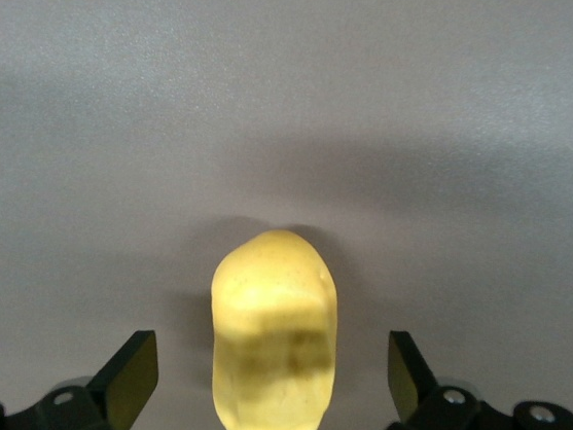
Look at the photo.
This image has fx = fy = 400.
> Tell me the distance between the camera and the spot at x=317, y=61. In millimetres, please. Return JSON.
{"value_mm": 162}
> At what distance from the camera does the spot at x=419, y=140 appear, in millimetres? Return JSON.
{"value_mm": 167}
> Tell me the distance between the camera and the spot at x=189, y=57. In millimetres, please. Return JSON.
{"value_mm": 164}
